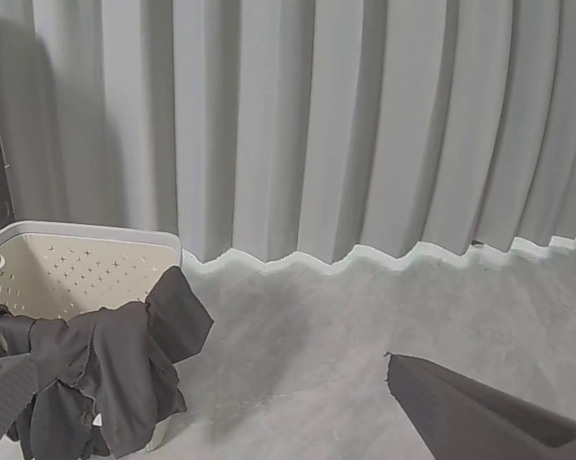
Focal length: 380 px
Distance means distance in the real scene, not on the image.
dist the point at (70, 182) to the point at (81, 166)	61 mm
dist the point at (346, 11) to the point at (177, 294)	833 mm
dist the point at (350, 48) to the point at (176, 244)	694 mm
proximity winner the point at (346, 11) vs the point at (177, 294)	The point at (177, 294)
